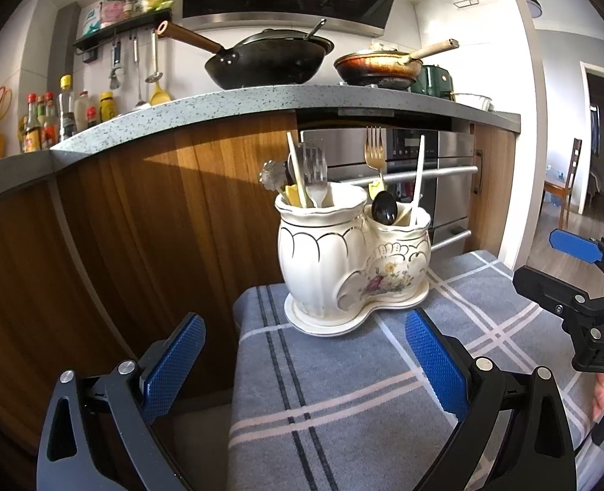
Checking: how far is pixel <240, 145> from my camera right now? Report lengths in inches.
15.5 inches
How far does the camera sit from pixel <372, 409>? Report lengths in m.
0.182 metres
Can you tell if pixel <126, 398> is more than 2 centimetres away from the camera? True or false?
True
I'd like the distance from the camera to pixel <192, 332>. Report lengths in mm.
95 millimetres
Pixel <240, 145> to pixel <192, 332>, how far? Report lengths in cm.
36.9 centimetres
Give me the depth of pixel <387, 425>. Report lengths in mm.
165 millimetres
